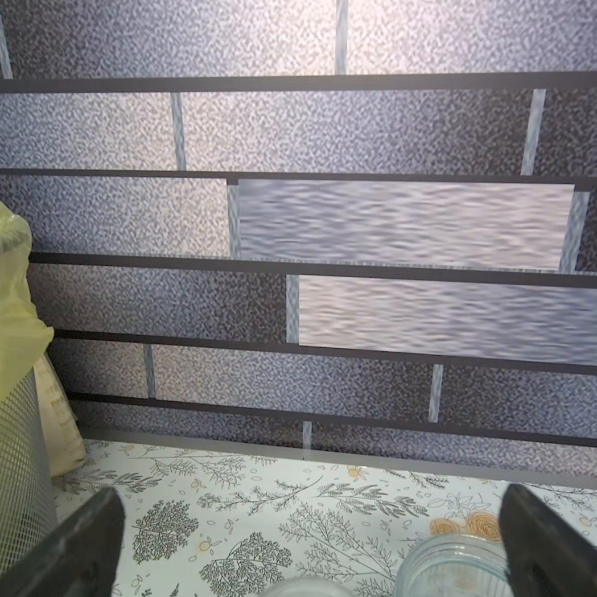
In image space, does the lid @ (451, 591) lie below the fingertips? Yes
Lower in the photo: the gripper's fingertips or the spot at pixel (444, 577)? The spot at pixel (444, 577)
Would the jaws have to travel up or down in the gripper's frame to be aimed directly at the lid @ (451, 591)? Down
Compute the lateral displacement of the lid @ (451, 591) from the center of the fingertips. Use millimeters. Right: 70mm
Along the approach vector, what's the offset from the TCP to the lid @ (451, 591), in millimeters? 45mm
